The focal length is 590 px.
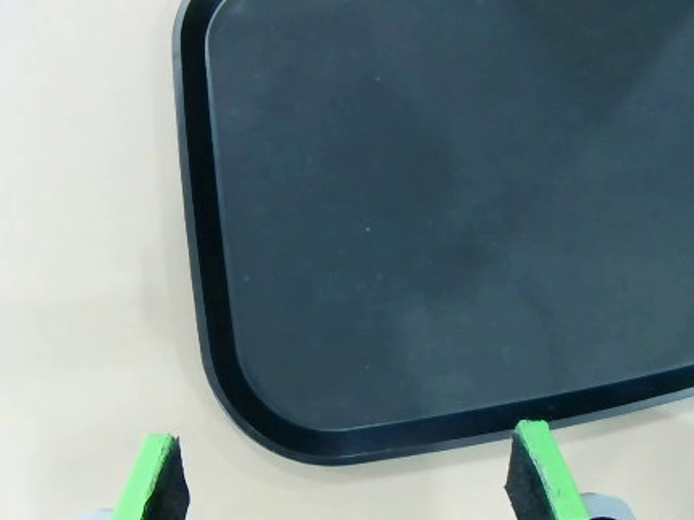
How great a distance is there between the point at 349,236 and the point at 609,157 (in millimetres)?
143

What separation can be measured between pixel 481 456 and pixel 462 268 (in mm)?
91

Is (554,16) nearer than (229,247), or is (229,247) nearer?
(229,247)

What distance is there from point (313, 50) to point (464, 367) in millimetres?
171

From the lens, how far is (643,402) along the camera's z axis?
260 mm

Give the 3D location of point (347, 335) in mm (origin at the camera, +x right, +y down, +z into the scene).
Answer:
(0, 34, 266)

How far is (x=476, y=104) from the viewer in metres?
0.282

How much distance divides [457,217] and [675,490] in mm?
192

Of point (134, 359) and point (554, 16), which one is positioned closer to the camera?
point (134, 359)

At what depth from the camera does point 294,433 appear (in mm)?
258

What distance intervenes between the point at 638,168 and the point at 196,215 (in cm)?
22.6

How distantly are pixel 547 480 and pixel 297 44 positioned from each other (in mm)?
240

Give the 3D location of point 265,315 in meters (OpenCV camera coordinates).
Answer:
(-0.037, 0.025, 0.265)

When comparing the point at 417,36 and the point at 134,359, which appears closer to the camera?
the point at 134,359

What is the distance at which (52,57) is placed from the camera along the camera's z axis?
27.8 centimetres

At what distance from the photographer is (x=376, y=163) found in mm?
275

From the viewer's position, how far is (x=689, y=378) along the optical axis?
0.267 meters

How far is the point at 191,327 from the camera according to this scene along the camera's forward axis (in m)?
0.266

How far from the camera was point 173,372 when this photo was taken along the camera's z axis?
0.864 ft

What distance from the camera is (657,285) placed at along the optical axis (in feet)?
0.905

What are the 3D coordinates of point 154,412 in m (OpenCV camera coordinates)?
(-0.091, 0.072, 0.261)
